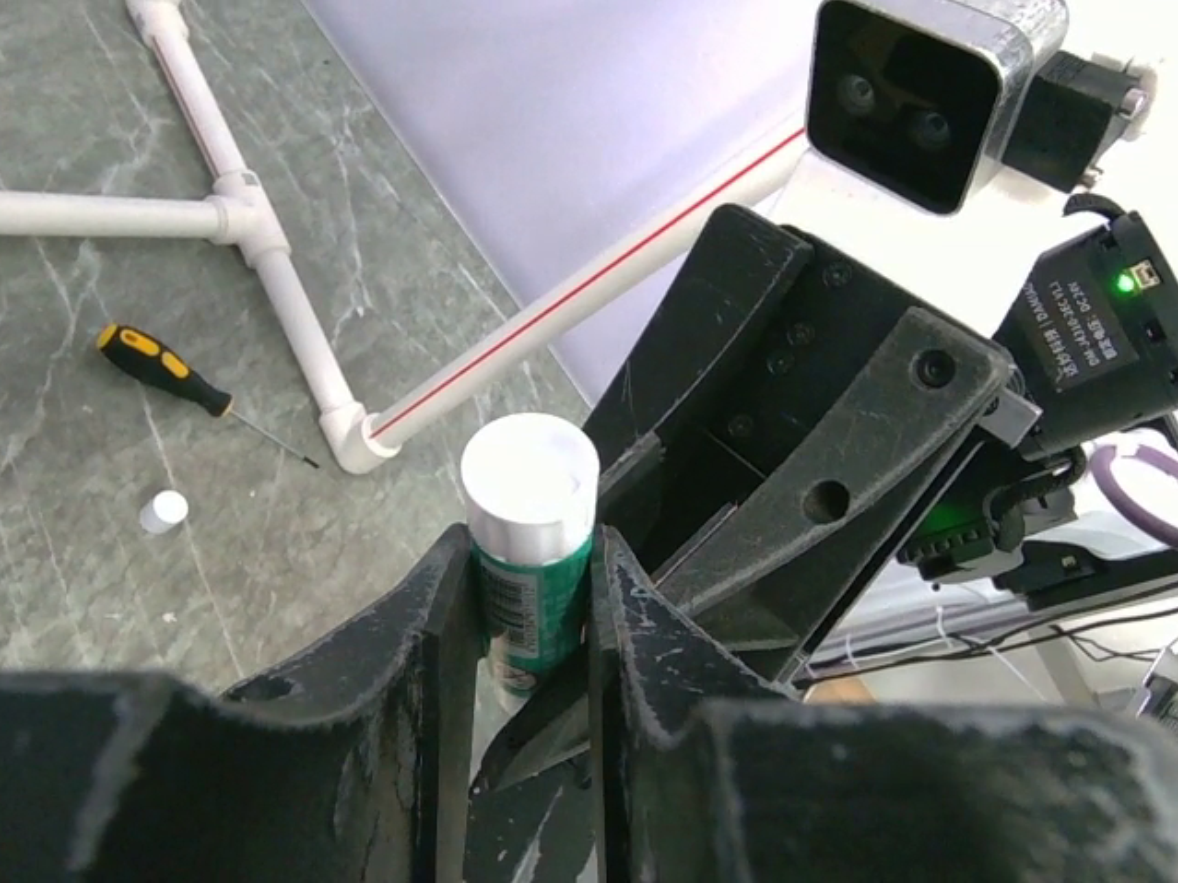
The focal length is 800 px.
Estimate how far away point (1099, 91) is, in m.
0.14
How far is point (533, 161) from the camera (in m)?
0.81
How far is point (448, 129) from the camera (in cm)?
83.1
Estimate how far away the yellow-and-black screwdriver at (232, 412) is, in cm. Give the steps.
Real size ≈ 16.0 cm
Edge pixels: (103, 332), (317, 465)
Apparent size = √((317 - 103)² + (465 - 332)²) = 252 px
Distance = focal length · real size / apparent size = 800 · 16.0 / 252 = 50.8 cm
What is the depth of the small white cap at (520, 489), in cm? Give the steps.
Real size ≈ 1.9 cm
Edge pixels: (465, 489), (596, 489)
Apparent size = 596 - 465 = 131 px
Distance = focal length · real size / apparent size = 800 · 1.9 / 131 = 11.6 cm
